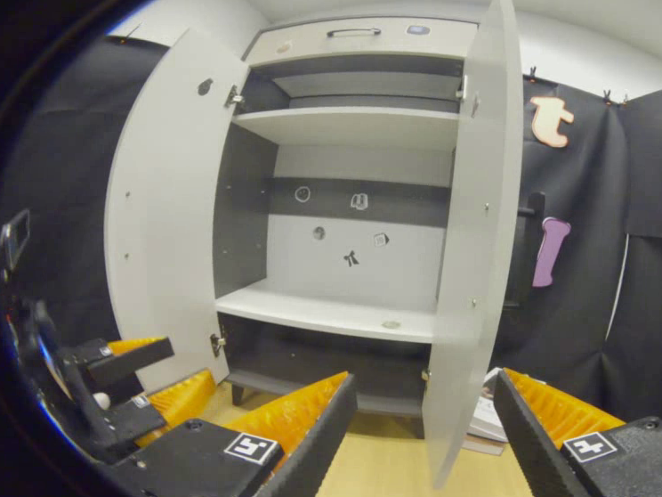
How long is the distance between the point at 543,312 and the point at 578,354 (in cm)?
29.2

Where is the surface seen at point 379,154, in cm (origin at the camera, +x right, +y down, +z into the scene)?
(11.2, -27.6, 69.5)

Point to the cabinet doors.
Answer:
(471, 232)

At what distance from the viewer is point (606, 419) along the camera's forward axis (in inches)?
1.89

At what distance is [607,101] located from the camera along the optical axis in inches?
23.69

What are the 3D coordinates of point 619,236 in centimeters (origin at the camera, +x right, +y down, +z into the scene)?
(103.8, -7.9, 64.1)

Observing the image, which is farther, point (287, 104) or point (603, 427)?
point (287, 104)

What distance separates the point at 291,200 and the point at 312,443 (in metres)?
0.741

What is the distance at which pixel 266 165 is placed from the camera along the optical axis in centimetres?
74.9

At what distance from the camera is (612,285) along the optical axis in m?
0.660

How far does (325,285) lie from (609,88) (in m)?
1.510

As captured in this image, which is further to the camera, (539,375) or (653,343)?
(539,375)

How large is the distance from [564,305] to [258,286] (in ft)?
3.513

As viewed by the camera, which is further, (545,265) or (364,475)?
(545,265)

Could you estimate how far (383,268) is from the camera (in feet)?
2.380

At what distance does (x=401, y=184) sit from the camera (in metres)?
0.686

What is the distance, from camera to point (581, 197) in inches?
28.65

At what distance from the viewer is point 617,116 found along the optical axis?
58.5 cm
